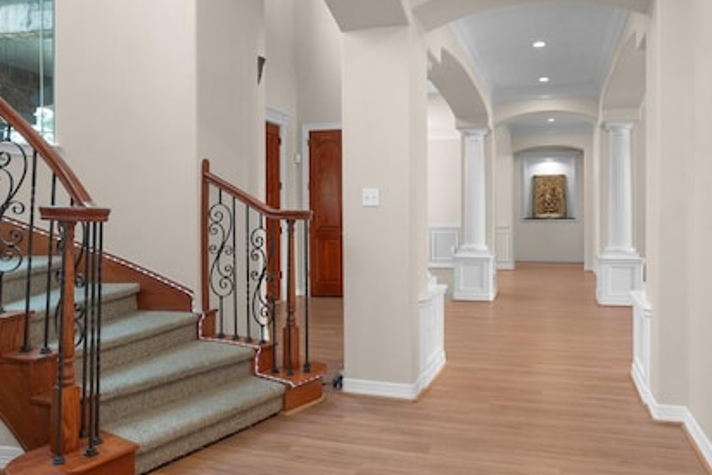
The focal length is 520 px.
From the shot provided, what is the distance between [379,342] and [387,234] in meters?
0.73

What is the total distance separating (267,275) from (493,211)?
5.42m

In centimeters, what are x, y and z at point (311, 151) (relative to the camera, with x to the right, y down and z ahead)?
(-59, -123, 742)

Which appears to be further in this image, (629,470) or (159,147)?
(159,147)

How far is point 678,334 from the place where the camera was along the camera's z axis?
9.04ft

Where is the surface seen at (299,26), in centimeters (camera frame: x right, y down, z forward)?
(-75, -291, 718)

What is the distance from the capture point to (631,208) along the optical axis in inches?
262

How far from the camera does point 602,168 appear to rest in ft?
26.7

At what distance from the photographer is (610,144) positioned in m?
6.71

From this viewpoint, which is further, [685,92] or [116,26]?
[116,26]

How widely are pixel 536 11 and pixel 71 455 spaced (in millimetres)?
4584

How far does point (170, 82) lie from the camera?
3.75 metres

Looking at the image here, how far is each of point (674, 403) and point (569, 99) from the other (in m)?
5.68

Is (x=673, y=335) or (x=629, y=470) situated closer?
(x=629, y=470)

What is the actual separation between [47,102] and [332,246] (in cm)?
405

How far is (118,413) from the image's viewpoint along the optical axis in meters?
2.71

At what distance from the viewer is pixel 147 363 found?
3093 millimetres

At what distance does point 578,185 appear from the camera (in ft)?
38.1

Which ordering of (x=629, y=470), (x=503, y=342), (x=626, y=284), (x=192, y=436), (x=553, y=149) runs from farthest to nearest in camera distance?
(x=553, y=149) > (x=626, y=284) > (x=503, y=342) > (x=192, y=436) > (x=629, y=470)

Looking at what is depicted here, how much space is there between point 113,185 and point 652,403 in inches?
151

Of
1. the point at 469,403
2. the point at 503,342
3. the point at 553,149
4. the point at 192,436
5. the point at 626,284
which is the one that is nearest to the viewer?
the point at 192,436

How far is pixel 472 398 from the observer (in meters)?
3.33

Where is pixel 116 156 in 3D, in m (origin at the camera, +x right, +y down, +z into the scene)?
(-1.67, -0.58, 3.88)
